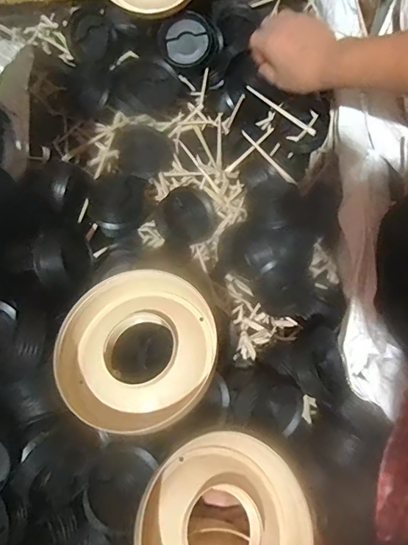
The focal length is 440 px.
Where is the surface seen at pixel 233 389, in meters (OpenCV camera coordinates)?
(0.033, 0.128, 0.500)

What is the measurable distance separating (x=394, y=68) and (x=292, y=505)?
1.392 feet

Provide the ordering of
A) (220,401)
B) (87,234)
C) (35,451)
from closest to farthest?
(35,451) → (220,401) → (87,234)

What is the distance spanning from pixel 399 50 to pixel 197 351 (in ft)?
1.12

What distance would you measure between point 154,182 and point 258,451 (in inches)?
14.49

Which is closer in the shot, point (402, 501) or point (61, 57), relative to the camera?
point (402, 501)

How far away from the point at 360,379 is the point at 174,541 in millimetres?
232

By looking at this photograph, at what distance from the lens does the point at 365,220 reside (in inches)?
19.16

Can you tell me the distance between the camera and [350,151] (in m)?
0.50

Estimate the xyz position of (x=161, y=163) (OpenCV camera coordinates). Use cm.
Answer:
(-6.3, -16.1, 64.3)

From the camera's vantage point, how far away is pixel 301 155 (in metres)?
0.58

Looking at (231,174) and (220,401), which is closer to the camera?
(220,401)

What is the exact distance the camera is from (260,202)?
0.53m

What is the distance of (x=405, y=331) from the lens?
0.51 meters

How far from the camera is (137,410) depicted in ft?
1.45

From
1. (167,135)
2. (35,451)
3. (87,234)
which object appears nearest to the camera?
(35,451)

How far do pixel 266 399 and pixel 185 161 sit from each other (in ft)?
1.12

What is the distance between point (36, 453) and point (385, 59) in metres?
0.49

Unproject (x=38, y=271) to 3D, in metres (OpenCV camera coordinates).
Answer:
(-0.176, -0.003, 0.480)

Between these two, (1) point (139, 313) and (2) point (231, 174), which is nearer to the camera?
(1) point (139, 313)

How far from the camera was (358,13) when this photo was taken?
548mm

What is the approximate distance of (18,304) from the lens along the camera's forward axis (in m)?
0.45

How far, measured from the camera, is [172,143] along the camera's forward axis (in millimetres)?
635
